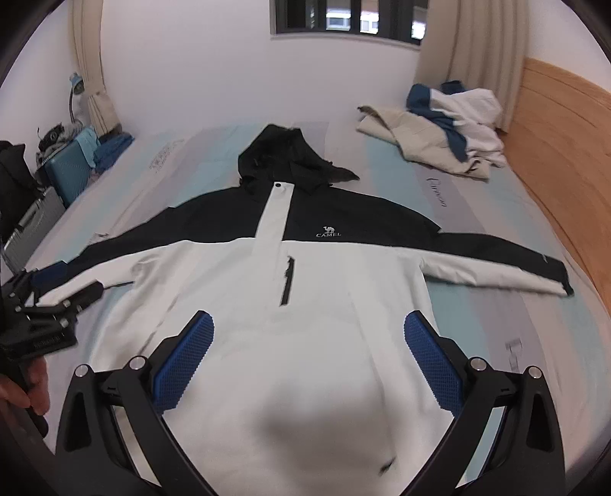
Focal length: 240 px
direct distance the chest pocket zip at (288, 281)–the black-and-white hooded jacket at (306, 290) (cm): 3.5
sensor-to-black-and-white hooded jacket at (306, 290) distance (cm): 37.4
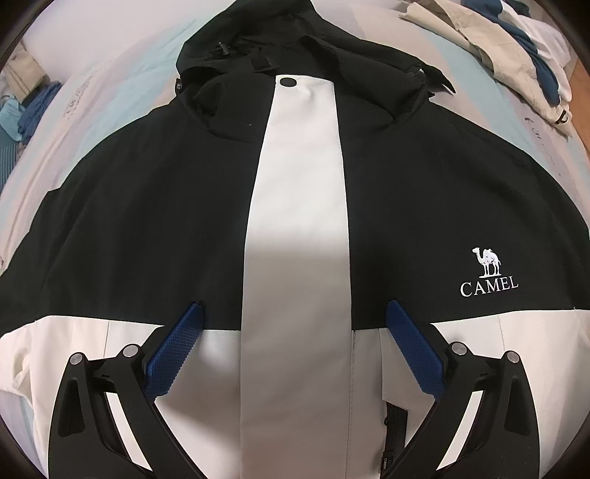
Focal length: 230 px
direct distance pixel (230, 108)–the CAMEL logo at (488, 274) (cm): 20.7
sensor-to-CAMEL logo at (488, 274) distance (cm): 9.8
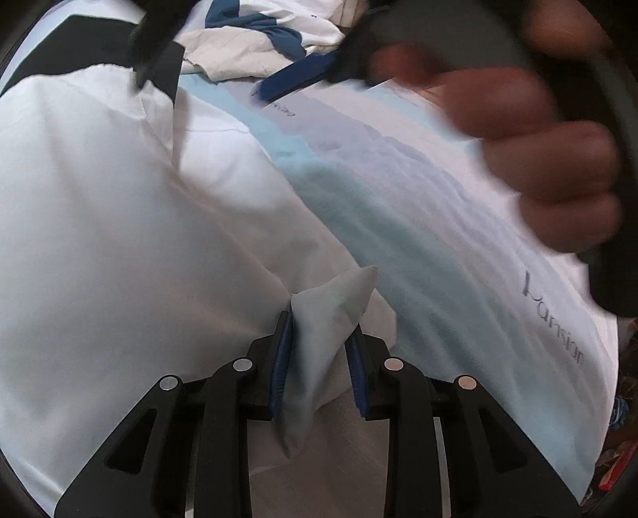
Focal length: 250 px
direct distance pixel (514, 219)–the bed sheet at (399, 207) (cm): 19.9
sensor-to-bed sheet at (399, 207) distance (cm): 22.3
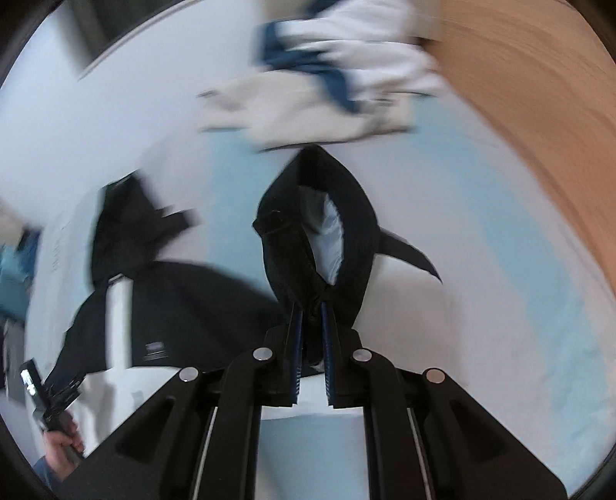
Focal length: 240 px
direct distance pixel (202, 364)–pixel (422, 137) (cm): 54.6
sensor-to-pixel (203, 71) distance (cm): 49.5
